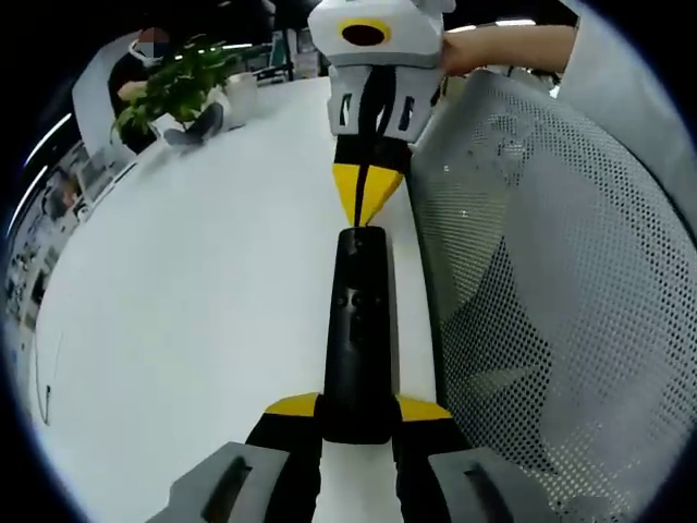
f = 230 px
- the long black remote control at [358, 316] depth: 131 mm
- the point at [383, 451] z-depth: 109 mm
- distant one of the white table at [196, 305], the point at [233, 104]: the point at [233, 104]
